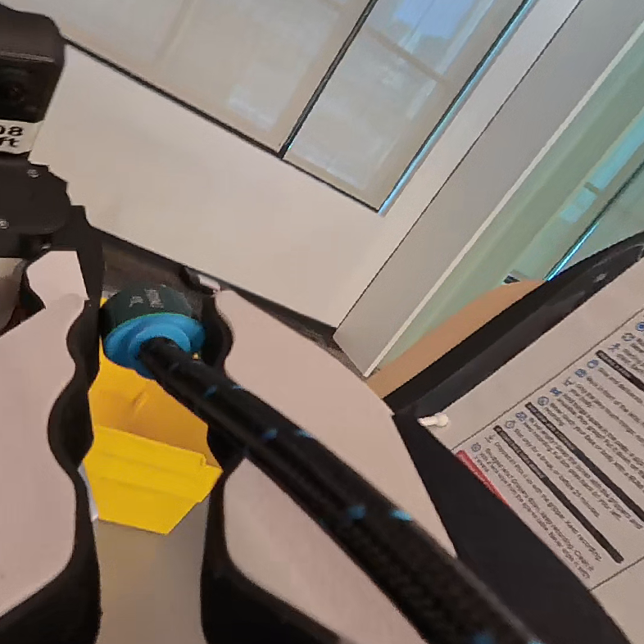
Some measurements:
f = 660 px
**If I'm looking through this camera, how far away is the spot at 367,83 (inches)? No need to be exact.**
136 inches

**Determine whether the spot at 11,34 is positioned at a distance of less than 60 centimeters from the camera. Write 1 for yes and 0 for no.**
1

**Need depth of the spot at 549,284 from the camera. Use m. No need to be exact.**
0.57 meters

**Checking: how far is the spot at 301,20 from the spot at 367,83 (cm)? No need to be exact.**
49 centimeters

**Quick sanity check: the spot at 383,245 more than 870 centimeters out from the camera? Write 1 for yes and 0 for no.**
0

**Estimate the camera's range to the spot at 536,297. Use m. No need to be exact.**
0.57 meters

